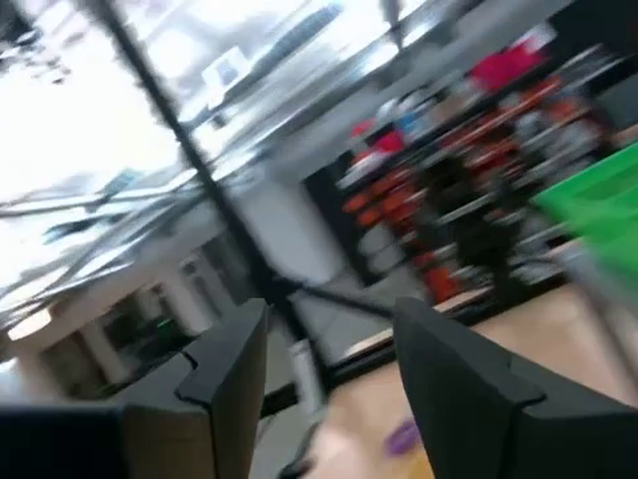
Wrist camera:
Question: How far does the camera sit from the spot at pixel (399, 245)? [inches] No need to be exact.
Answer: approximately 111 in

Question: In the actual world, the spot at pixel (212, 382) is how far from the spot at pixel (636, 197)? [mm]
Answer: approximately 313 mm

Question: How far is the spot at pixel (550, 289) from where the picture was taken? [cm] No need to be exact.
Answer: approximately 69 cm

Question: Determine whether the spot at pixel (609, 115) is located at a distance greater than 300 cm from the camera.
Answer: no

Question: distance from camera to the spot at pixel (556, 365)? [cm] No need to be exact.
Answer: approximately 50 cm

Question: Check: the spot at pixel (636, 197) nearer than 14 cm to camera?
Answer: no

